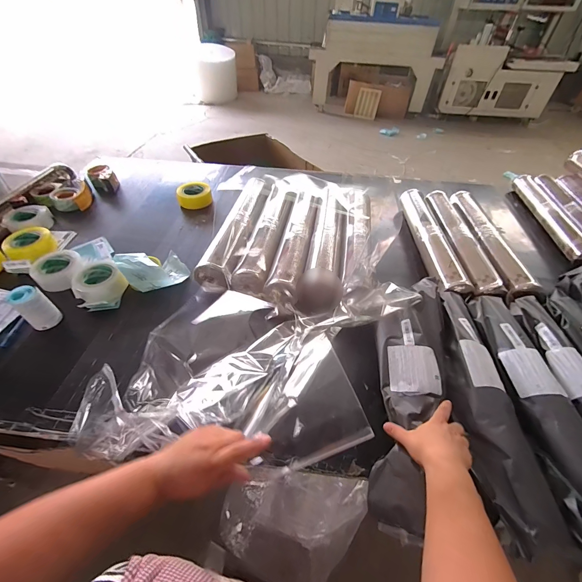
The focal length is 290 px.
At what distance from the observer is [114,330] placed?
668 millimetres

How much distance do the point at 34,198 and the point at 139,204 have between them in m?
0.279

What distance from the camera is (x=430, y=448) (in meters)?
0.442

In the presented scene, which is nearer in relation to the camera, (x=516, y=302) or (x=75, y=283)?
(x=75, y=283)

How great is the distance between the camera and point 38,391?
545 mm

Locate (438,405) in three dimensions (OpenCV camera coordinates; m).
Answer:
(0.279, 0.217, 0.549)

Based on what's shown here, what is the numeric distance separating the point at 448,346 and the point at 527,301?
299 millimetres

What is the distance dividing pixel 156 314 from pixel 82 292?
0.174 meters

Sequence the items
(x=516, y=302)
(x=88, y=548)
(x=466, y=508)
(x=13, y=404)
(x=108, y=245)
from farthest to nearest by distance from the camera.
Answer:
(x=108, y=245) → (x=516, y=302) → (x=13, y=404) → (x=466, y=508) → (x=88, y=548)

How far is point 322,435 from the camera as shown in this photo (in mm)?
457

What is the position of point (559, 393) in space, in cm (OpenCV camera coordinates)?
(53.3, 20.3, 57.6)

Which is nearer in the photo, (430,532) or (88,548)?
(88,548)

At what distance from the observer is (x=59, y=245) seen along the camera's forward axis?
808mm

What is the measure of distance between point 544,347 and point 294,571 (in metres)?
0.691

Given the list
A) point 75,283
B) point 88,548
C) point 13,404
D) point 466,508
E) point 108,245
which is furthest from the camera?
point 108,245

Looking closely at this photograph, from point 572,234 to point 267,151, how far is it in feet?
4.907

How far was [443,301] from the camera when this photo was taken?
72.5 centimetres

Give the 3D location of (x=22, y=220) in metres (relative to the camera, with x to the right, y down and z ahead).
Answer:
(-0.714, -0.186, 0.779)

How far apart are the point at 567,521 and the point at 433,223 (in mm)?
758

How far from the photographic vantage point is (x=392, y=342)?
2.139ft

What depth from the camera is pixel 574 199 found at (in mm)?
1145

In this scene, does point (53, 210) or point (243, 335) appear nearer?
point (243, 335)

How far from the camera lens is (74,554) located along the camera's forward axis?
0.297 metres
